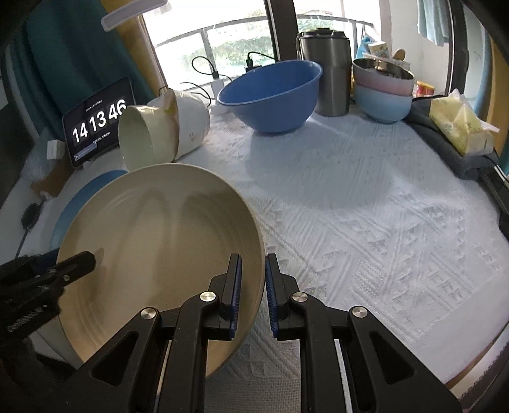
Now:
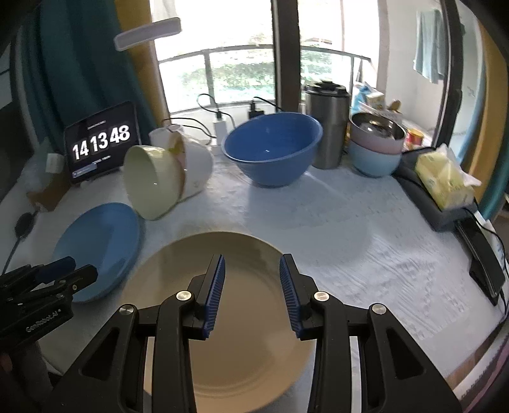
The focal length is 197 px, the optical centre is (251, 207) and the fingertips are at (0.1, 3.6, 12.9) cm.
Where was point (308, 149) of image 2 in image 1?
[309, 84]
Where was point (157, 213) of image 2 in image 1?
[152, 171]
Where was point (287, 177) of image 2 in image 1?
[289, 120]
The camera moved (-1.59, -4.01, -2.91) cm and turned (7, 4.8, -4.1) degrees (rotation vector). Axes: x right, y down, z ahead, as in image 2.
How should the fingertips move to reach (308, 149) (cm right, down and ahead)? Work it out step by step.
Same point in image 1: (309, 84)
Lens distortion: too large to triangulate
Depth by eye ~ 24.8 cm
Right of the camera ~ 7.6 cm
Down from the camera ~ -7.8 cm
Offset = (right, down, depth) - fingertips = (7.6, -7.8, 24.8) - (0.1, 3.6, 12.9) = (7.5, -11.4, 11.9) cm
Would closing now pinch that exact spot? no
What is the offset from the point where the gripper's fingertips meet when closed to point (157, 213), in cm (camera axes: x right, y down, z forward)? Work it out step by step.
Same point in image 1: (152, 171)
Lens distortion: too large to triangulate
Depth by eye ~ 28.2 cm
Right of the camera ~ -14.7 cm
Down from the camera ~ 0.9 cm
Offset = (right, down, depth) - fingertips = (-14.7, 0.9, 28.2) - (0.1, 3.6, 12.9) = (-14.8, -2.7, 15.3) cm
Would closing now pinch that exact spot? no
